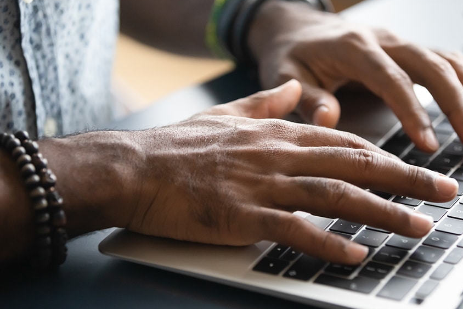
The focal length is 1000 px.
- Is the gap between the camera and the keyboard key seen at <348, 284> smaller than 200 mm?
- No
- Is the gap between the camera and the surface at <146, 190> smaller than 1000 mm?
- Yes
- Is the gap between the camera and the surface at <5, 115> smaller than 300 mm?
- No
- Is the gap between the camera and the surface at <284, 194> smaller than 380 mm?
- No
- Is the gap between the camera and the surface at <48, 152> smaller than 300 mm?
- No
